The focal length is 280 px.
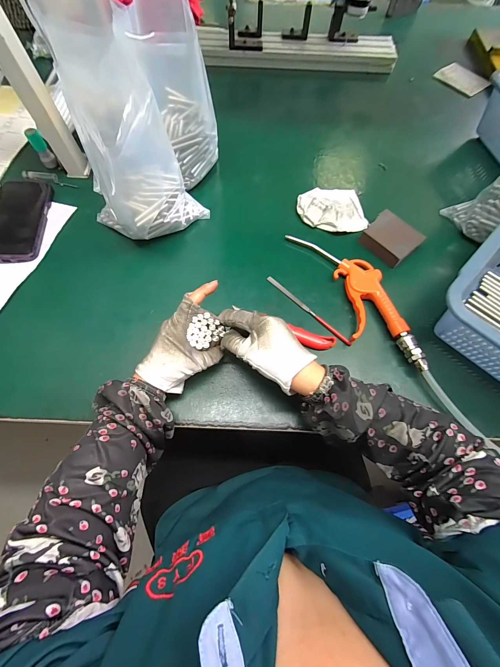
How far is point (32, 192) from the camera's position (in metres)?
0.49

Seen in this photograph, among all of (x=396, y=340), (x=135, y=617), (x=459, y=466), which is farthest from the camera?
(x=396, y=340)

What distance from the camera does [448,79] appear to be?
69.6cm

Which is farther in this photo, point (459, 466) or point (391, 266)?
point (391, 266)

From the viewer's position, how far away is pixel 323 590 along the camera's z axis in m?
0.19

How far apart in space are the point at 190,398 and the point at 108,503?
0.445 feet

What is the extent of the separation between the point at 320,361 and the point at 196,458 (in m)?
0.32

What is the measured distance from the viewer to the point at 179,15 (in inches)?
15.11

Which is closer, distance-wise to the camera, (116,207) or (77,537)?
(77,537)

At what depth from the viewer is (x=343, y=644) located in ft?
0.51

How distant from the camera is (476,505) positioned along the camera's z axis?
220 millimetres

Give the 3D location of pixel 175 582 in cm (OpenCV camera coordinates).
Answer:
(-5.9, 19.5, 21.6)

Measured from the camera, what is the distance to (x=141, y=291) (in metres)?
0.42

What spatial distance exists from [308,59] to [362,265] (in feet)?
2.04

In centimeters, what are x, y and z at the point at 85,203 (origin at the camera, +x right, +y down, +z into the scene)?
(-29.4, -23.3, 49.2)

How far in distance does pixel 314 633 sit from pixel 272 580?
3.3cm

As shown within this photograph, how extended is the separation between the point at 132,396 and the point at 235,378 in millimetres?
131

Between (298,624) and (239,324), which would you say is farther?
(239,324)

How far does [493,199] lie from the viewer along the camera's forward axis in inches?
16.70

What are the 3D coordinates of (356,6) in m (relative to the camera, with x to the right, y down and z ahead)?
(0.250, -0.764, 0.644)

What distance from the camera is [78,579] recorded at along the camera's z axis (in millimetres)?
206

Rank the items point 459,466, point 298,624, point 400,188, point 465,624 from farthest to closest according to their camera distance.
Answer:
point 400,188
point 459,466
point 298,624
point 465,624
